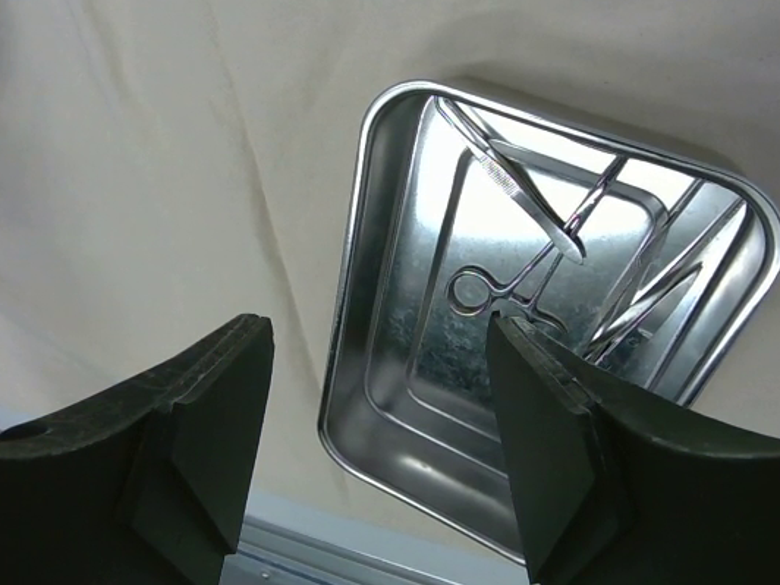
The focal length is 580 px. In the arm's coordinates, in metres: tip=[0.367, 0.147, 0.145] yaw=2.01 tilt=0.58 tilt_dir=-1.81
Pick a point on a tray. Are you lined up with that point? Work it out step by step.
Tray: pixel (681, 236)
Spot straight below the gripper: (513, 152)
Error right in the picture ≈ 0.075 m
Error up in the picture ≈ -0.024 m
Picture right, in the arm's axes = (cos(yaw), sin(yaw)) = (cos(2.01), sin(2.01)) = (-0.425, 0.905)
Picture up, in the arm's axes = (-sin(yaw), cos(yaw)) = (-0.905, -0.425)
Move = error right × picture right + error up × picture up = 0.075 × (-0.425, 0.905) + (-0.024) × (-0.905, -0.425) = (-0.010, 0.078) m
Target = tip + move = (0.367, 0.147) + (-0.010, 0.078) = (0.357, 0.225) m
Length of the move = √((-0.010)² + 0.078²) = 0.079 m
Lined up (within 0.02 m)? 0.079 ≥ 0.02, so no
